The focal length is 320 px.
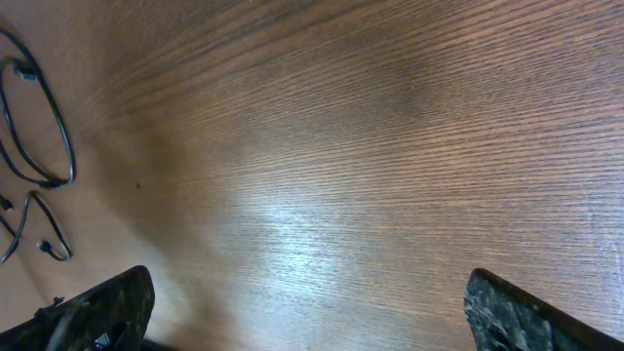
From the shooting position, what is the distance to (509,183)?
0.145 meters

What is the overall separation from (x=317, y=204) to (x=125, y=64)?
209mm

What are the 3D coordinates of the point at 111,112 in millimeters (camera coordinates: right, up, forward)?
(-195, 61, 311)

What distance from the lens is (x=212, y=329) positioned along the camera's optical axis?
362 millimetres

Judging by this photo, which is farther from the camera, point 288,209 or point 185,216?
point 185,216

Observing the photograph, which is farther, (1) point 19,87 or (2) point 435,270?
(1) point 19,87

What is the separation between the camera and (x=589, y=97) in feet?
0.394

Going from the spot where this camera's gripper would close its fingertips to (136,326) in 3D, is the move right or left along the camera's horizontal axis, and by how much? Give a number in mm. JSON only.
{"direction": "left", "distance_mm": 48}

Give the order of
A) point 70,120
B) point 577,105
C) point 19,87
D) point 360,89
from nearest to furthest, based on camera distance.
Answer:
point 577,105 → point 360,89 → point 70,120 → point 19,87

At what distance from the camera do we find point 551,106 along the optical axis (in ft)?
0.417

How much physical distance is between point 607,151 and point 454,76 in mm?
65

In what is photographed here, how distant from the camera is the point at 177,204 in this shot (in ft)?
1.000

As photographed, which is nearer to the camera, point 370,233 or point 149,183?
point 370,233

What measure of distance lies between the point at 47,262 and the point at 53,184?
312 mm

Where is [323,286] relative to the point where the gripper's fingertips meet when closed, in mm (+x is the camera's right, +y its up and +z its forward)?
(11, -49, 142)

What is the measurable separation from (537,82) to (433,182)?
2.47 inches

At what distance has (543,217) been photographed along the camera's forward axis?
143 mm

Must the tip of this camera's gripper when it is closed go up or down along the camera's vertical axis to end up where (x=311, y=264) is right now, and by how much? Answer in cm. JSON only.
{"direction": "down", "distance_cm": 3.2}

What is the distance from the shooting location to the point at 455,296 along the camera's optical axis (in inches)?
7.12

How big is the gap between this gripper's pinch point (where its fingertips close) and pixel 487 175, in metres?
0.106

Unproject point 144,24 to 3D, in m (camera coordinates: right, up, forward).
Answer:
(-0.126, 0.114, 0.240)

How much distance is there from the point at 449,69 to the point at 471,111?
21mm

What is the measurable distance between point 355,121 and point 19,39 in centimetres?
42.4

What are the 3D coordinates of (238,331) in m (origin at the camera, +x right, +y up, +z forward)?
(-0.075, -0.166, 0.331)

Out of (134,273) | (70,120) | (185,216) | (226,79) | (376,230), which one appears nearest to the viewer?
(134,273)

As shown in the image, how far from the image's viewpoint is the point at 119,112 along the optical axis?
0.993 ft

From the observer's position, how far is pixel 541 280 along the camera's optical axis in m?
0.153
